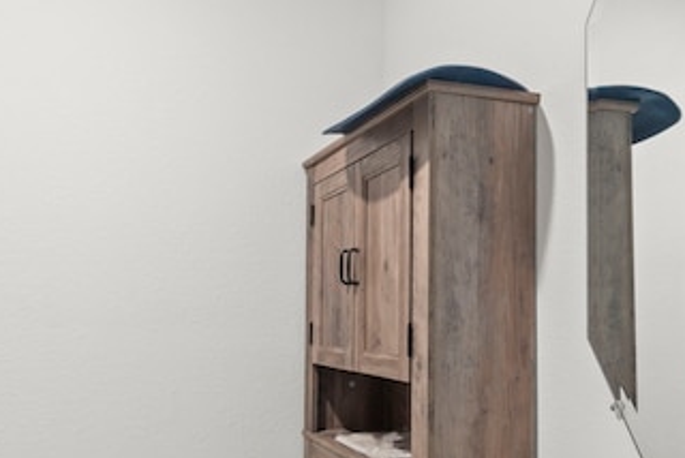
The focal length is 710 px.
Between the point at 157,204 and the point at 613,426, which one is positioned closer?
the point at 613,426

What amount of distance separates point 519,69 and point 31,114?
116 centimetres

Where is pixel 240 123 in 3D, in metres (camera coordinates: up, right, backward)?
(0.29, -0.29, -1.98)

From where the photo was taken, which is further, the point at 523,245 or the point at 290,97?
the point at 290,97

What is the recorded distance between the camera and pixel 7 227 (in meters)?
1.70

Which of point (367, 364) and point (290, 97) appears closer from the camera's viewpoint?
point (367, 364)

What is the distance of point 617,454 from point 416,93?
742 millimetres

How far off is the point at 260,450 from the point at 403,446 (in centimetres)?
45

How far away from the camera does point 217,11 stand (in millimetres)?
1981

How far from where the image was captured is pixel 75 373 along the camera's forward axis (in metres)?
1.73

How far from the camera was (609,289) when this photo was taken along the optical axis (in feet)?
4.12

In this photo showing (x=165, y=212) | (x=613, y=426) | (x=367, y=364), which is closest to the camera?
(x=613, y=426)

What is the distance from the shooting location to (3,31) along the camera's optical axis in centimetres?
175

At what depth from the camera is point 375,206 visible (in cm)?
159

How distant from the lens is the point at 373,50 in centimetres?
216

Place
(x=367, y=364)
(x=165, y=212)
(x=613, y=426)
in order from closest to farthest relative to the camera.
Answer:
1. (x=613, y=426)
2. (x=367, y=364)
3. (x=165, y=212)

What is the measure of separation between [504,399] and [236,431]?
0.81 meters

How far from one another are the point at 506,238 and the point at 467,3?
2.05 ft

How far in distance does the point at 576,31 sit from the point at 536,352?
1.98ft

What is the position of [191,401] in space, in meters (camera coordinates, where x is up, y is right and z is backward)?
(-0.47, -0.41, -1.84)

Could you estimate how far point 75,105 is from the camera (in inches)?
70.9

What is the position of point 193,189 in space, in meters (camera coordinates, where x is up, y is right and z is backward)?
(0.10, -0.41, -1.90)

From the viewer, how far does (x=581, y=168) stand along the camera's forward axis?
1347mm
